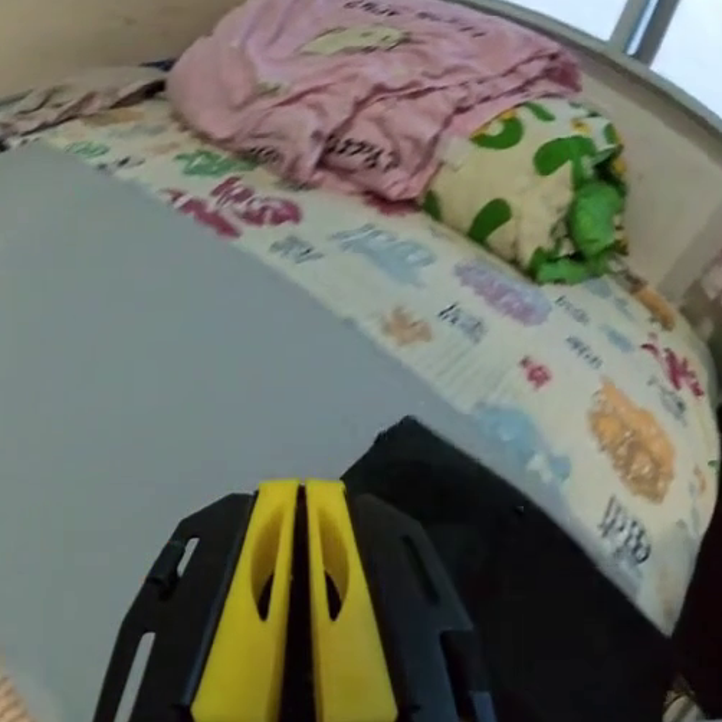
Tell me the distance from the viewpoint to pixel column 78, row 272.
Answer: Relative to the camera, pixel column 78, row 272 sits at a depth of 51.7 centimeters.
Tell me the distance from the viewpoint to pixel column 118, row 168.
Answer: Relative to the camera, pixel column 118, row 168 sits at a depth of 82.1 centimeters.
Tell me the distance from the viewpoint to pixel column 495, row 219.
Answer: Relative to the camera, pixel column 495, row 219 sits at a depth of 88.4 centimeters.
